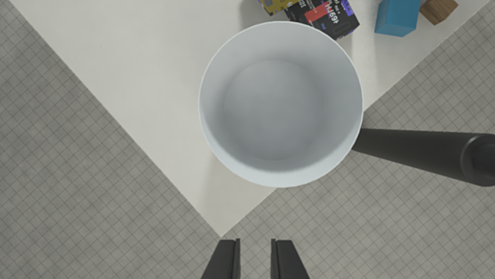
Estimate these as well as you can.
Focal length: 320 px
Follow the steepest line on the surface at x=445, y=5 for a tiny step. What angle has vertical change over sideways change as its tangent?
0°
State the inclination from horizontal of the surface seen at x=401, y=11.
0°
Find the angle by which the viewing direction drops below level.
87°
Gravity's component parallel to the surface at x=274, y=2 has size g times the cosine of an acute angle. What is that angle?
36°
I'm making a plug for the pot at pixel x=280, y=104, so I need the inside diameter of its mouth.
19.6 centimeters
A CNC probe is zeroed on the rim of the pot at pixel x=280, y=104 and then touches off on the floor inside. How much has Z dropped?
16.2 centimeters
